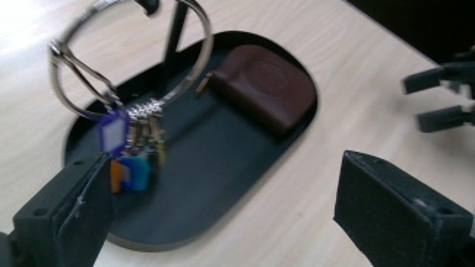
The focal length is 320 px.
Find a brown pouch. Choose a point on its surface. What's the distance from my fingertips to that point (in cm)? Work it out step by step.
Where the fingertips would meet: pixel (223, 168), depth ~ 11.2 cm
Brown pouch: pixel (257, 80), depth ~ 34.3 cm
Forward = object depth - fingertip depth = 34.3 - 11.2 = 23.1 cm
Right of the fingertips ~ 6.0 cm
Down from the fingertips ~ -8.1 cm
Straight-line distance = sqrt(forward**2 + right**2 + down**2) = sqrt(23.1**2 + 6.0**2 + (-8.1)**2) = 25.2 cm
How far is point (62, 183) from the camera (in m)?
0.077
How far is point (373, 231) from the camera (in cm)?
8.2
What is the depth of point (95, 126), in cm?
30.1
